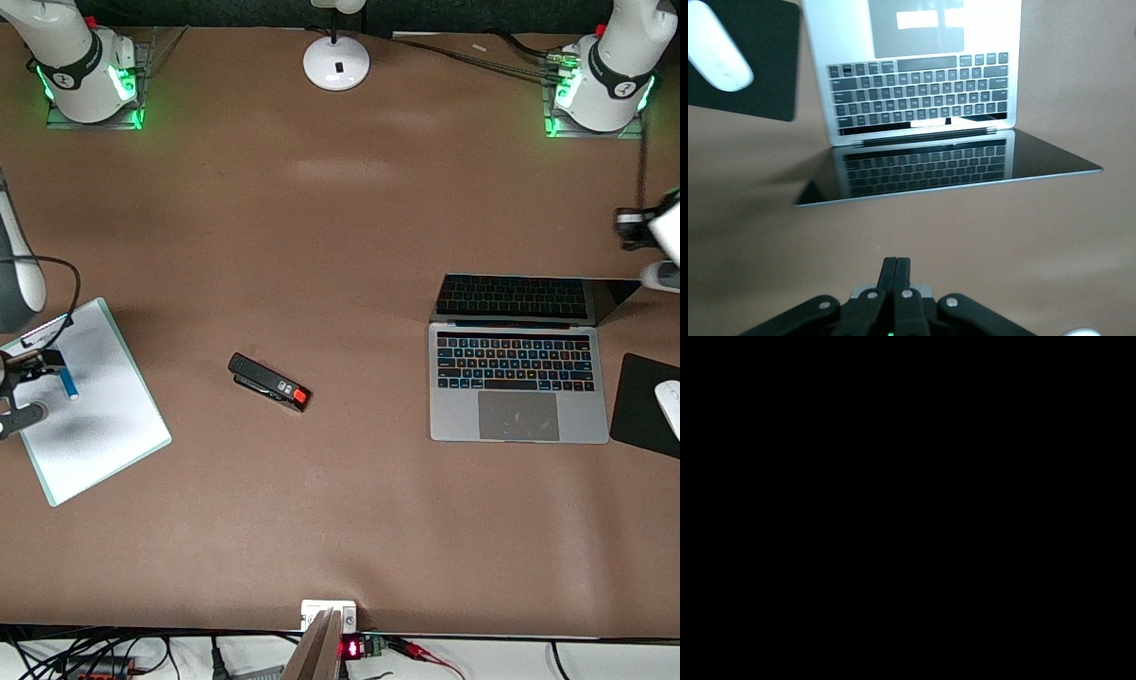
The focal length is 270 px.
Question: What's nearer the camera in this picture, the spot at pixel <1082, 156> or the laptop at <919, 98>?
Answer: The laptop at <919, 98>

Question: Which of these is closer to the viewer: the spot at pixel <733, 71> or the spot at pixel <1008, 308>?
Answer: The spot at pixel <733, 71>

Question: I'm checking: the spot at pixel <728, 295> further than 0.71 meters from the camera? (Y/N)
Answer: N

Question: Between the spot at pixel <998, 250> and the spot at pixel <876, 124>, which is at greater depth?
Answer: The spot at pixel <998, 250>

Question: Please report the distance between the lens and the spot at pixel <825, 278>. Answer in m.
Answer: 0.515 meters

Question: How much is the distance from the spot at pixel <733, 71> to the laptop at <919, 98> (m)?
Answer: 0.260 meters

